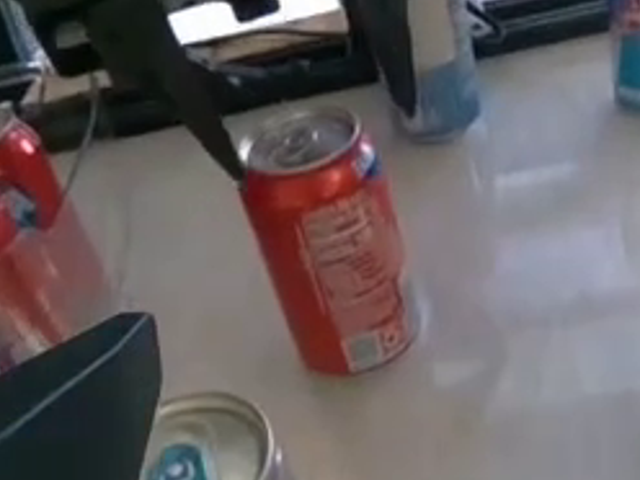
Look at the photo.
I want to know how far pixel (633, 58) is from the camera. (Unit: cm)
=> 51.8
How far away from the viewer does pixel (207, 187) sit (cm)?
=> 60.1
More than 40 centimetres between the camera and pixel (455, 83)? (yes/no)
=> yes
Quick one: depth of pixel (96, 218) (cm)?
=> 60.7
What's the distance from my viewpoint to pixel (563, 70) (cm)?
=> 61.0
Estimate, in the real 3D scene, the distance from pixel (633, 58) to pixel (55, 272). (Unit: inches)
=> 14.5
